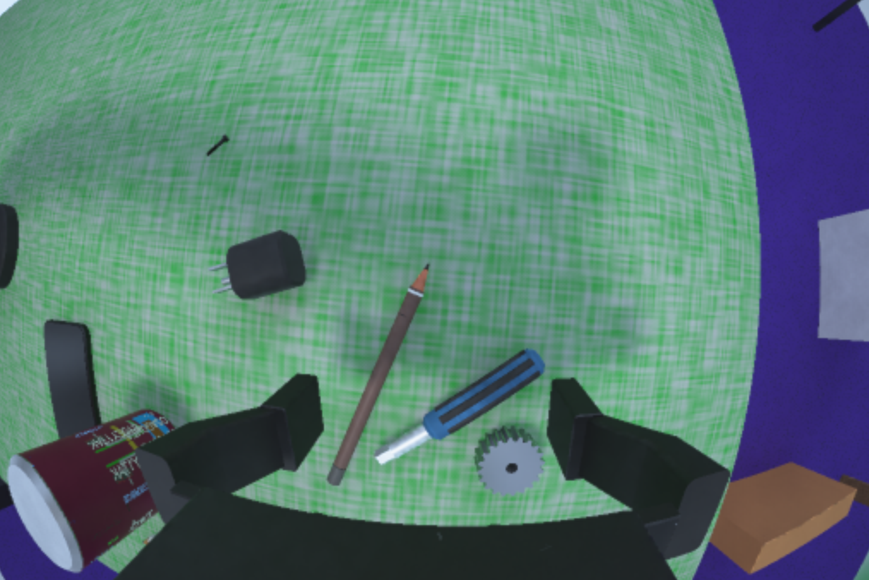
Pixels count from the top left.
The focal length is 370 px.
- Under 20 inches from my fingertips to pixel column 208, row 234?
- yes
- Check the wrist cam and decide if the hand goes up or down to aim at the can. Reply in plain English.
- Go down.
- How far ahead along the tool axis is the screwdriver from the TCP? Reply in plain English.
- Still 1.7 inches.
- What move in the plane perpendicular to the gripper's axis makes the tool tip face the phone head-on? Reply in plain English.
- Jog 11.7 inches to the left and 1.5 inches down.
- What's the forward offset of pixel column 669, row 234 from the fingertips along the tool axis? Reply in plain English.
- Estimated 3.3 inches.
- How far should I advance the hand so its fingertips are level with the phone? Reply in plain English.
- Around 1.2 inches forward.
